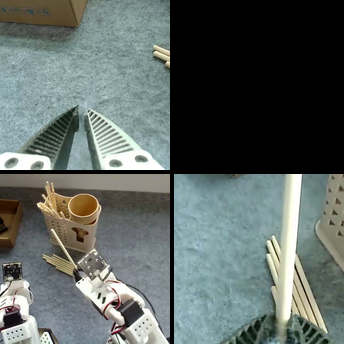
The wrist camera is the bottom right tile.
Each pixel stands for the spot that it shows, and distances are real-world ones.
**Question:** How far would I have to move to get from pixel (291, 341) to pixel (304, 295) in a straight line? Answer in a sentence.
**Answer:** Measured point to point, pixel (291, 341) and pixel (304, 295) are 17.4cm apart.

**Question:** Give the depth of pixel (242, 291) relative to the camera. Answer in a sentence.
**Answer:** The estimated depth of pixel (242, 291) from the camera is 29.1cm.

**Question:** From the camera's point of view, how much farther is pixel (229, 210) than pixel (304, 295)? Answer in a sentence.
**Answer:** Depth-wise, pixel (229, 210) exceeds pixel (304, 295) by 6.0cm.

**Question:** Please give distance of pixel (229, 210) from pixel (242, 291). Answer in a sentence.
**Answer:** In the real scene, pixel (229, 210) and pixel (242, 291) are separated by 10.3cm, point to point.

